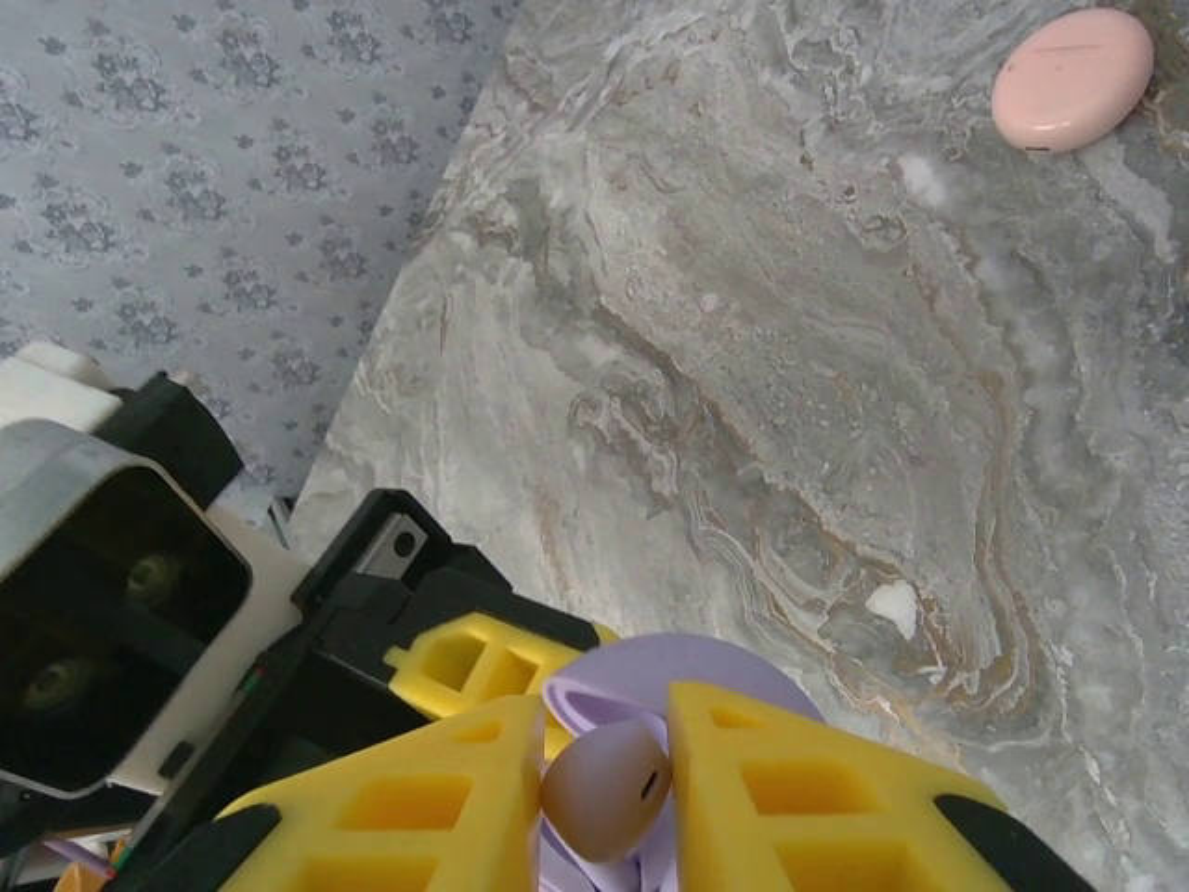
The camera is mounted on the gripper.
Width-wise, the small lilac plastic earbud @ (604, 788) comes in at 0.6 in.
